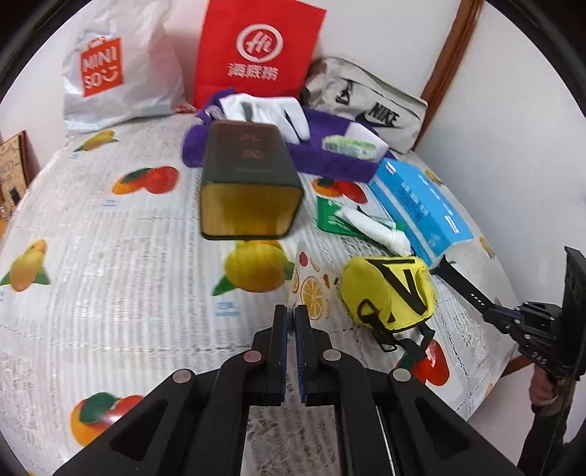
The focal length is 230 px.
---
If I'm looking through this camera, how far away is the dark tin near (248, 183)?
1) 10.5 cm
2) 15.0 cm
2
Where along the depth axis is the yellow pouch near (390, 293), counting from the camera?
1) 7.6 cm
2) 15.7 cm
2
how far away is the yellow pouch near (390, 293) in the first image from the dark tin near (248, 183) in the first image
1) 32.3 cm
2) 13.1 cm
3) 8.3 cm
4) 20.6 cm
2
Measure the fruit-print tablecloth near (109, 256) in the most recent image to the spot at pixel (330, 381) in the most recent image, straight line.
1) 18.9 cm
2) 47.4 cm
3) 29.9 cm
1
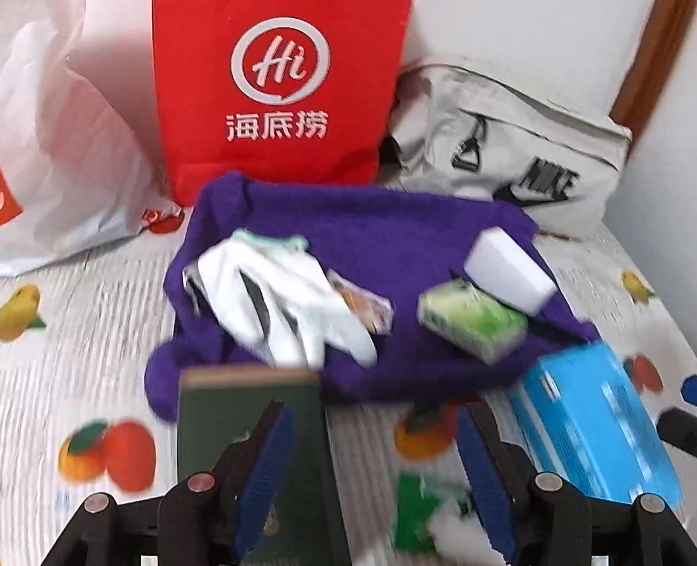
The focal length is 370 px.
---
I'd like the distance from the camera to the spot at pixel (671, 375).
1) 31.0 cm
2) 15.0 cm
1
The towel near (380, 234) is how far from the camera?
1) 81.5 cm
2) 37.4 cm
2
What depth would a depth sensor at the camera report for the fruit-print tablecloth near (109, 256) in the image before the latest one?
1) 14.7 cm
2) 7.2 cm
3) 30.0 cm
1
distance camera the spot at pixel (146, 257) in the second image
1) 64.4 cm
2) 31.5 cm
2
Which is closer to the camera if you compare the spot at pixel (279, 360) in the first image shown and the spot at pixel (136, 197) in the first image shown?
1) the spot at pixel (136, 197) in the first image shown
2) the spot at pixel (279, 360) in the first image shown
2
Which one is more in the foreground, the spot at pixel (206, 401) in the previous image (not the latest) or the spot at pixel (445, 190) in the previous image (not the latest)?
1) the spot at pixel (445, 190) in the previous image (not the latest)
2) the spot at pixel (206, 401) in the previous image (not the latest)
2
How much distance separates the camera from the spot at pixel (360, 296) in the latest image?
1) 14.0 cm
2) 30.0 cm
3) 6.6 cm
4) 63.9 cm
2
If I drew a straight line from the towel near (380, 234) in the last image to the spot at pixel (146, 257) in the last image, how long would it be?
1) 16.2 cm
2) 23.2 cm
2
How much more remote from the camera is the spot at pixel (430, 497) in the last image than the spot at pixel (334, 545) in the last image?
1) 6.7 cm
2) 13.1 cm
1
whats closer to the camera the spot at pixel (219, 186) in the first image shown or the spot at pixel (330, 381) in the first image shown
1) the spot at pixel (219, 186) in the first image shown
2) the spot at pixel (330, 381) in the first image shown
2
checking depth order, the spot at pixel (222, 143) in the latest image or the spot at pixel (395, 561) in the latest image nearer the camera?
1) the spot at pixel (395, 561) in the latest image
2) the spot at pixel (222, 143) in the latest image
1
